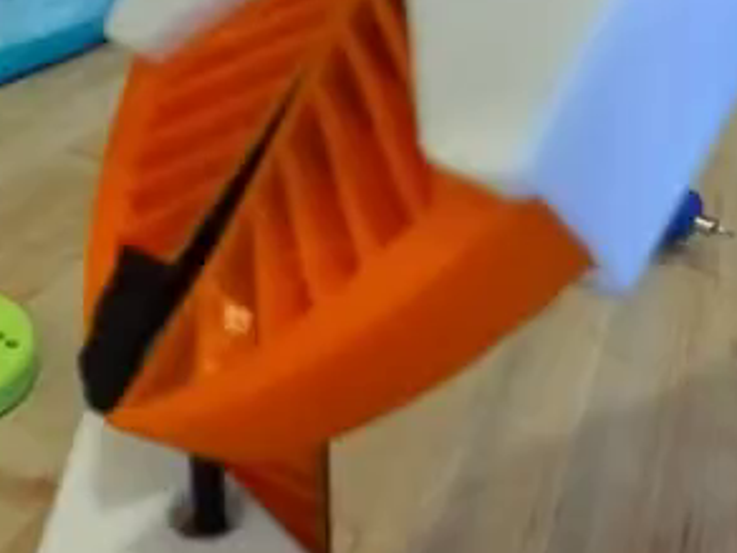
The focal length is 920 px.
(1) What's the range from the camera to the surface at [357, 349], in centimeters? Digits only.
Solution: 12.1
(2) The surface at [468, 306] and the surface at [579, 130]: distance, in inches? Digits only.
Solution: 1.0
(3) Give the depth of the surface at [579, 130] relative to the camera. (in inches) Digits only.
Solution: 4.3
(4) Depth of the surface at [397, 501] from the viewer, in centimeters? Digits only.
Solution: 38.9
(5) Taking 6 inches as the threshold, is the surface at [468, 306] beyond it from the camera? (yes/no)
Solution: no
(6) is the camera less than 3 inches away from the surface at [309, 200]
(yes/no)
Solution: no
